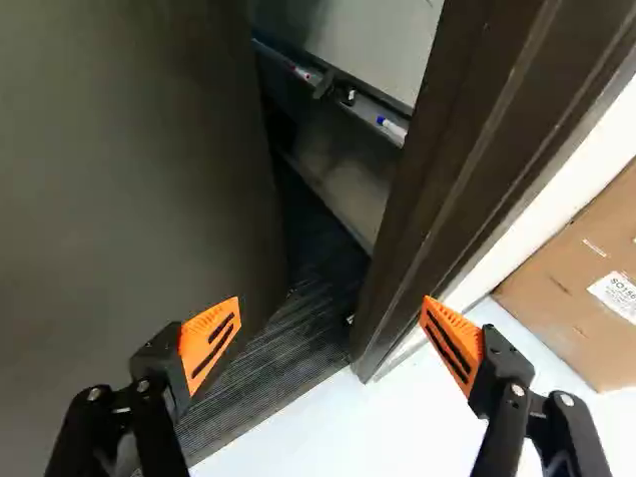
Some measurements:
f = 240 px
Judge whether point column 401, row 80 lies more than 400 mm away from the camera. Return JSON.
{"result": true}

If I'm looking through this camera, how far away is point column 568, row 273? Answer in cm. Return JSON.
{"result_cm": 74.5}

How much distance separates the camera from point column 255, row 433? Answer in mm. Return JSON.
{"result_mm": 715}

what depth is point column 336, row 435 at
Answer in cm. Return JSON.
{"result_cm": 71.3}

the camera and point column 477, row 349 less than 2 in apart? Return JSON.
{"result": false}

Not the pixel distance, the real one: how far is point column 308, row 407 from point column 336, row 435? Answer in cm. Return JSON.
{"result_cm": 11.6}

